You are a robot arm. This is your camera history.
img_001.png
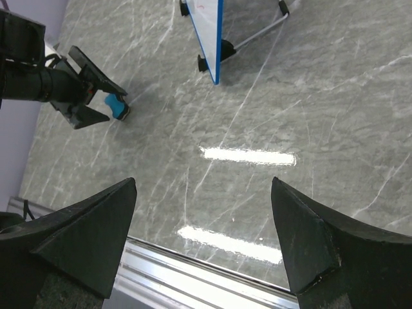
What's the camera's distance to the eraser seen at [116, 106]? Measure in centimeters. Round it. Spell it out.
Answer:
fifty-five centimetres
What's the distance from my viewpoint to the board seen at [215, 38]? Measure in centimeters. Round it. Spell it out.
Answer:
thirty-three centimetres
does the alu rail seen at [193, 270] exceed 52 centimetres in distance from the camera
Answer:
no
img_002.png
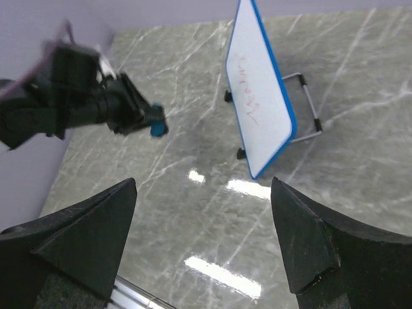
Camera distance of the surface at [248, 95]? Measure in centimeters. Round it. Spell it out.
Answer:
forty-seven centimetres
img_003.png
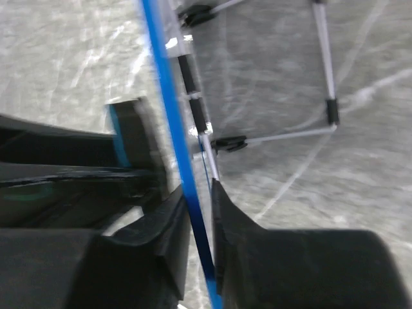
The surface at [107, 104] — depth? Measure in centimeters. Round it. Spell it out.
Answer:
forty-one centimetres
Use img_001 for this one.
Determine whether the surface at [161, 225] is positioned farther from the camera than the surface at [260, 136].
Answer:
yes
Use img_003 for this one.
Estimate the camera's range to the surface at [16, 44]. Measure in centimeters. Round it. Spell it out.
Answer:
forty-seven centimetres
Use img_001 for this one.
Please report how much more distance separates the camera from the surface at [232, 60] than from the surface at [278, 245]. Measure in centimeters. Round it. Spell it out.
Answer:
ten centimetres
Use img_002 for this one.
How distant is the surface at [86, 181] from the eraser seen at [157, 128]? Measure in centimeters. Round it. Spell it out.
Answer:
thirty-four centimetres
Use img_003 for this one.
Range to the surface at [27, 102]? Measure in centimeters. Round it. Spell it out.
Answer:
fifty-one centimetres
